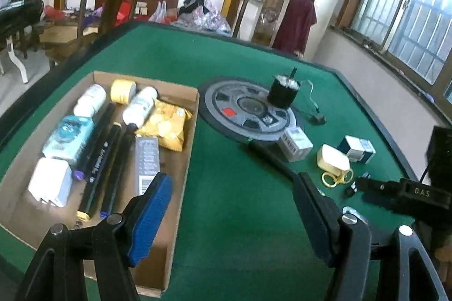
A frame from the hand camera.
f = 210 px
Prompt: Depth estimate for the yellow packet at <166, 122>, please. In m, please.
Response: Roughly 0.272 m from the viewpoint.

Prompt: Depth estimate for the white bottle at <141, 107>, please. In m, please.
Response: Roughly 0.272 m from the viewpoint.

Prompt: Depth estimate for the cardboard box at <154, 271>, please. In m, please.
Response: Roughly 0.150 m from the viewpoint.

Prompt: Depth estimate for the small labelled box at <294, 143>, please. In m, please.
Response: Roughly 0.310 m from the viewpoint.

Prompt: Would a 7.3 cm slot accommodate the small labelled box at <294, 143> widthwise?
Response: yes

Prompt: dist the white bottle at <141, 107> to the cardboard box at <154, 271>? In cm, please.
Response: It's about 20.6 cm.

